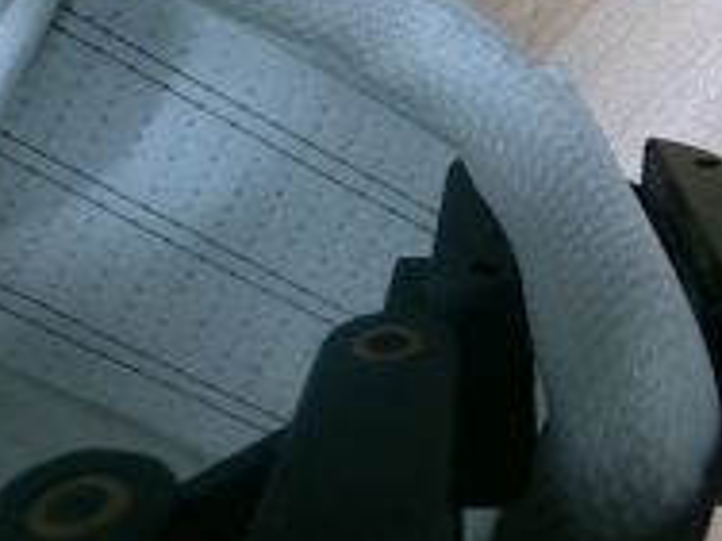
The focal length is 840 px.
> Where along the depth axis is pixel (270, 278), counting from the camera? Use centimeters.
14.0 cm
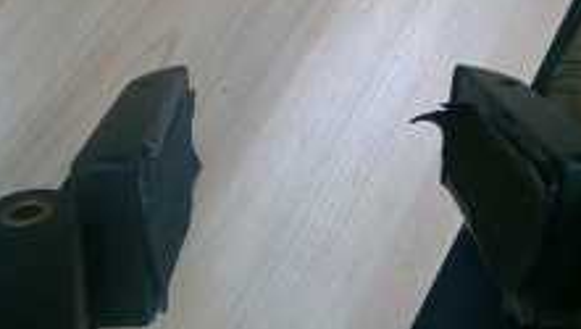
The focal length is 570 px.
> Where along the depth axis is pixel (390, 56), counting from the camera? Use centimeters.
20.7 cm
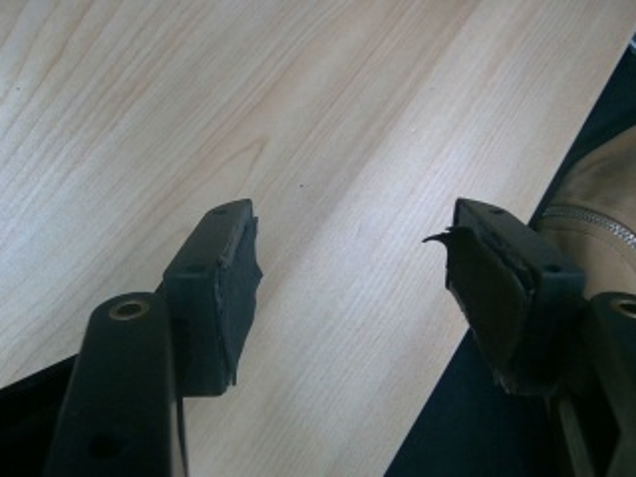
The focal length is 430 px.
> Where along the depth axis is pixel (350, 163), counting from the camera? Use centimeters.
19.1 cm
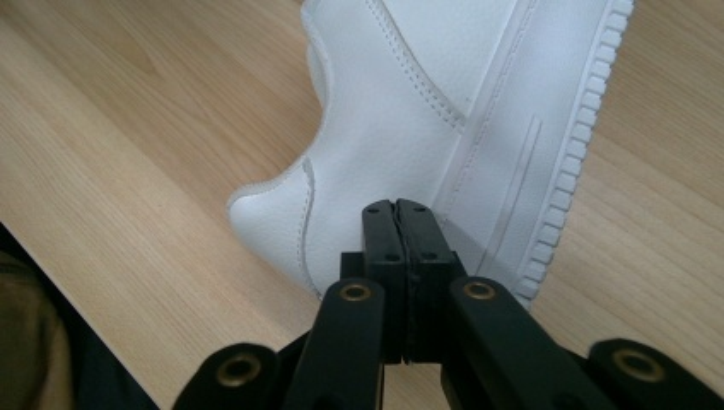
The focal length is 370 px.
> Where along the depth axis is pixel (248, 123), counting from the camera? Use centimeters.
21.1 cm
